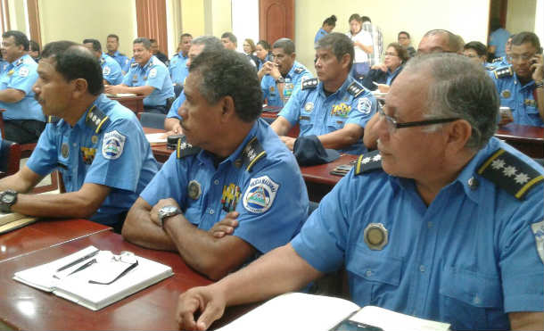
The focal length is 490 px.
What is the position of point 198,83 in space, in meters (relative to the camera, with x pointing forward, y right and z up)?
(1.64, -0.25, 0.27)

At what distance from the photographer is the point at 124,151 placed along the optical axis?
6.89ft

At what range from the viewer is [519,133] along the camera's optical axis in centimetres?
347

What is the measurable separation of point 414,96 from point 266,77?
5.27m

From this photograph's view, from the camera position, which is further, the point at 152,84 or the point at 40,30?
the point at 40,30

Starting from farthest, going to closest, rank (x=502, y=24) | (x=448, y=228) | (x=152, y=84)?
1. (x=502, y=24)
2. (x=152, y=84)
3. (x=448, y=228)

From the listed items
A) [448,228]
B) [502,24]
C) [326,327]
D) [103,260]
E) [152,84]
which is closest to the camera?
[326,327]

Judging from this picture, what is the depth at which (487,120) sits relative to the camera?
111 centimetres

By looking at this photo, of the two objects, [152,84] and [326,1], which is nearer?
[152,84]

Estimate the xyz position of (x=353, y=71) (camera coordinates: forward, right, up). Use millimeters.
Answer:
(9180, 1519, 1743)

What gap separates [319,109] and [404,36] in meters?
6.02

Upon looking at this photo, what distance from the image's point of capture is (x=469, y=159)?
3.81ft

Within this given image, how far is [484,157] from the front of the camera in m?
1.16

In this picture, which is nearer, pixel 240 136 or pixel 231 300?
pixel 231 300

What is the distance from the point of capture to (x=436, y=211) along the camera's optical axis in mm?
1183

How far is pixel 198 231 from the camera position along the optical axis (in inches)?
60.1

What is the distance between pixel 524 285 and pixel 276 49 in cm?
533

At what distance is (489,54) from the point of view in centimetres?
888

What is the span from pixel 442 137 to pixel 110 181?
1420mm

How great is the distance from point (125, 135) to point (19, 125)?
3.57 meters

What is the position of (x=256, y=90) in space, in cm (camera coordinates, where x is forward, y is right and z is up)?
(170, -5, 26)

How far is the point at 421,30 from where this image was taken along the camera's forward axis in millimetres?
9148

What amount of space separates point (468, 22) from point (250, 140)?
8110mm
